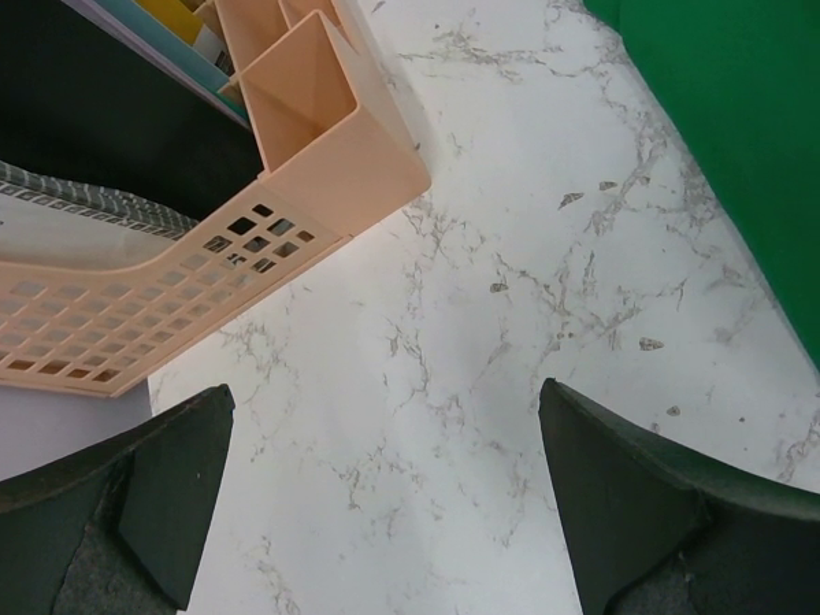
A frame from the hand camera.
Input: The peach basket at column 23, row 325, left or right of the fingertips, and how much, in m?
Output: Left by 0.227 m
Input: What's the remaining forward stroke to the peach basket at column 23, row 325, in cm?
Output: 13.4 cm
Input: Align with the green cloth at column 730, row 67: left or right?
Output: Right
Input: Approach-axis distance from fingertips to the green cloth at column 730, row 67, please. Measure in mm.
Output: 186 mm
